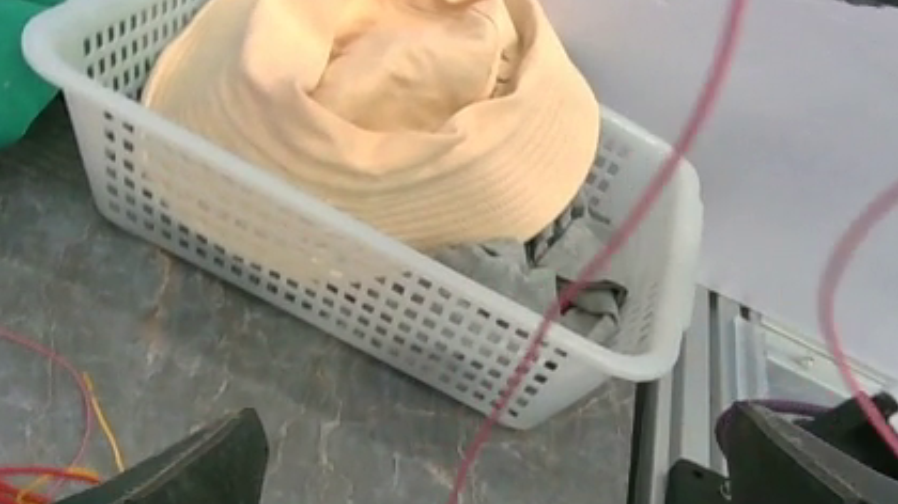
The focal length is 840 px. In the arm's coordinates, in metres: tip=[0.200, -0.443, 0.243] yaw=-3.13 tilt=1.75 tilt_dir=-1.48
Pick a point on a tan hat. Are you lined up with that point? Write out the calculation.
Tan hat: at (385, 67)
Where the gripper would land if lowered straight down: (494, 430)
Offset right in the picture ≈ -0.032 m
Offset up in the picture ≈ 0.337 m
Picture right, in the arm's axes = (cos(yaw), sin(yaw)) = (cos(-3.13), sin(-3.13)) = (-1.000, -0.012)
Picture up, in the arm's axes = (-sin(yaw), cos(yaw)) = (0.012, -1.000)
Move = offset right × picture right + offset up × picture up = -0.032 × (-1.000, -0.012) + 0.337 × (0.012, -1.000) = (0.036, -0.337) m
Goal = tip + move = (0.200, -0.443) + (0.036, -0.337) = (0.236, -0.780) m
Distance to move = √(0.036² + (-0.337)²) = 0.339 m
Lined up (within 0.02 m)? 0.339 ≥ 0.02, so no
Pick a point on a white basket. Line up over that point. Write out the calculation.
White basket: at (422, 317)
Where the gripper would land if lowered straight down: (494, 430)
Offset right in the picture ≈ 0.021 m, ignoring height (the point only appears left of the landing spot because of the viewpoint)
Offset up in the picture ≈ 0.225 m
Picture right, in the arm's axes = (cos(yaw), sin(yaw)) = (cos(-3.13), sin(-3.13)) = (-1.000, -0.012)
Picture up, in the arm's axes = (-sin(yaw), cos(yaw)) = (0.012, -1.000)
Move = offset right × picture right + offset up × picture up = 0.021 × (-1.000, -0.012) + 0.225 × (0.012, -1.000) = (-0.018, -0.225) m
Goal = tip + move = (0.200, -0.443) + (-0.018, -0.225) = (0.182, -0.668) m
Distance to move = √((-0.018)² + (-0.225)²) = 0.226 m
Already lined up (within 0.02 m)? 0.226 ≥ 0.02, so no
